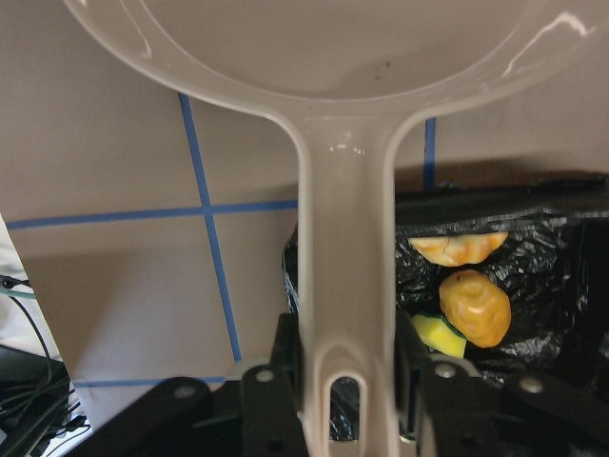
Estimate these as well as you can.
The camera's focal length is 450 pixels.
Q1. What depth does the camera see the surface at [361, 158] at (metres)? Just the number.
A1. 0.145

Q2. Does the surface at [454, 380] fall at a range of less than 0.2 m from the camera? True or false?
A2. true

Q3. how far is the surface at [454, 380] from the surface at [492, 330] in real life
Measure in metres. Just the number.
A3. 0.380

Q4. Kindly provide the distance between the surface at [442, 66] and the surface at [73, 174]. Measure in metres. Just the number.
A4. 0.438

Q5. How do the surface at [492, 330] and the surface at [438, 31] compare, which is closer to the camera?
A5. surface at [438, 31]

